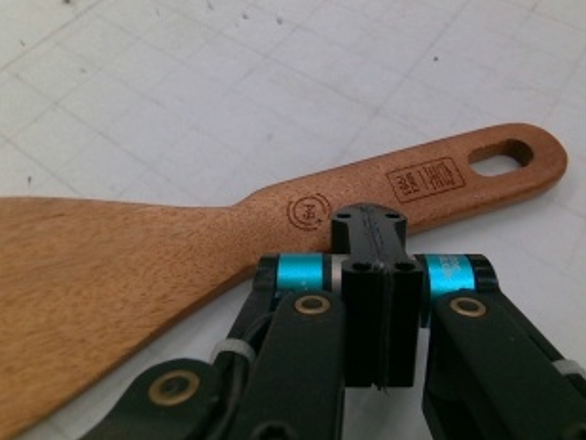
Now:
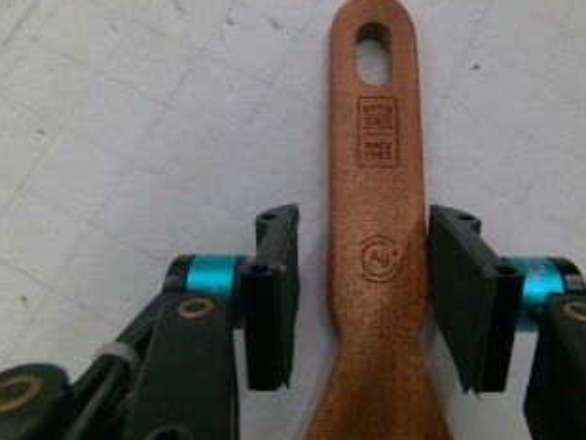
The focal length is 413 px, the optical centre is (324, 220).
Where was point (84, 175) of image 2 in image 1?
[105, 101]
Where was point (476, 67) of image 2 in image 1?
[436, 58]
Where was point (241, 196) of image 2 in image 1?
[224, 126]
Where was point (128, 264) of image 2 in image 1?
[119, 164]
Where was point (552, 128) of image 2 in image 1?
[497, 105]
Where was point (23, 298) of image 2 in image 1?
[28, 178]
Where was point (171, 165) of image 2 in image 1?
[174, 101]
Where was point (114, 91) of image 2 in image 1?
[146, 51]
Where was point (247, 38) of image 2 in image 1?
[255, 27]
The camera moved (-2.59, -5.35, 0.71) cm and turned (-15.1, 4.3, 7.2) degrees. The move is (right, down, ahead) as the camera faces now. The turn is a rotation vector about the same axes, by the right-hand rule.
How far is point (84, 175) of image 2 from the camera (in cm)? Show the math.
Match in image 1: (105, 101)
Lens distortion: small
Without the rotation = (105, 101) rotated by (15.1, -4.3, -7.2) degrees = (11, -2)
Parallax in y = -2 − 175 = -177 px
Pixels from centre = -2 − 220 = -222 px
Depth = (focal length × move down − pixels from centre × move ahead) / parallax = (413 × (-5.35) − (-222) × 0.71) / (-177) = (-2209.55 − (-157.62)) / (-177) = -2051.93 / (-177) = 11.6 cm
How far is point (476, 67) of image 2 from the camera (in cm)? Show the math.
Match in image 1: (436, 58)
Lens distortion: small
Without the rotation = (436, 58) rotated by (15.1, -4.3, -7.2) degrees = (387, -95)
Parallax in y = -95 − 67 = -162 px
Pixels from centre = -95 − 220 = -315 px
Depth = (focal length × move down − pixels from centre × move ahead) / parallax = (413 × (-5.35) − (-315) × 0.71) / (-162) = (-2209.55 − (-223.65)) / (-162) = -1985.9 / (-162) = 12.3 cm
